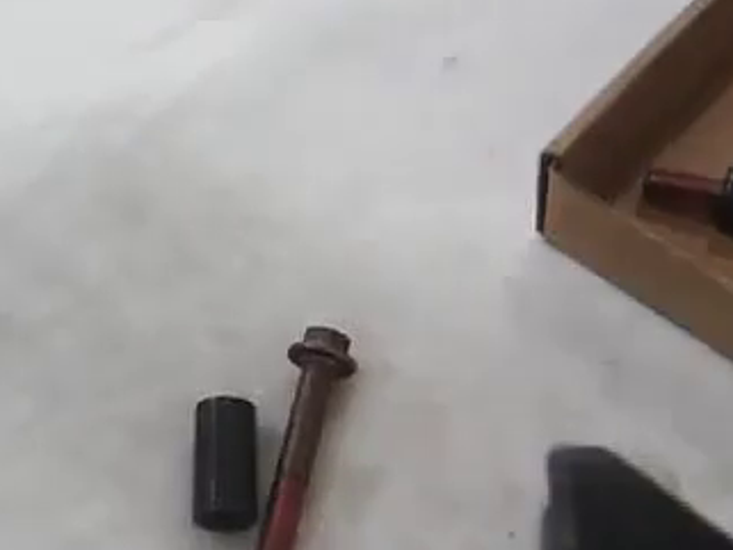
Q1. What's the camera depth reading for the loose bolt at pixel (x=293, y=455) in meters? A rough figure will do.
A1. 0.31 m

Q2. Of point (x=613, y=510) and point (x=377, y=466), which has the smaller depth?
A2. point (x=613, y=510)

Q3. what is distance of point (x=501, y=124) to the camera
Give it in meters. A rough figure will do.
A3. 0.39 m

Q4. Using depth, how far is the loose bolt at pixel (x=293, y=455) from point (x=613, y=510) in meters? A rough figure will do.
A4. 0.21 m

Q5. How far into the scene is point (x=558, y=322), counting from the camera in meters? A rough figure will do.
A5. 0.35 m

